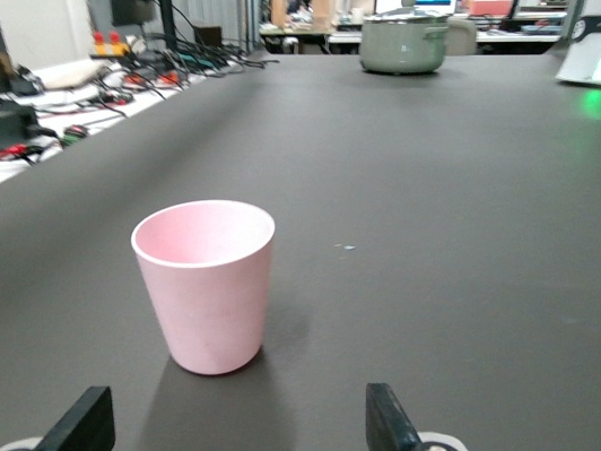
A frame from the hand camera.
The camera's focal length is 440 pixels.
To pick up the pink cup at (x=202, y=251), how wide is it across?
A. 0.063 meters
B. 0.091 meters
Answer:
A. 0.063 meters
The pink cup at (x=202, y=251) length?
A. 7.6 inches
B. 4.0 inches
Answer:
B. 4.0 inches
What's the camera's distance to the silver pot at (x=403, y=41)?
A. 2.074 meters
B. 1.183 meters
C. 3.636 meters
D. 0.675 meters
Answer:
B. 1.183 meters
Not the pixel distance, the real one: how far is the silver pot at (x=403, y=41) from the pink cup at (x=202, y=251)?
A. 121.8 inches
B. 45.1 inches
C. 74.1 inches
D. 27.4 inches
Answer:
B. 45.1 inches
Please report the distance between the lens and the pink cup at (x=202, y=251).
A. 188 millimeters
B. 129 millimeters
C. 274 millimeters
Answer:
C. 274 millimeters
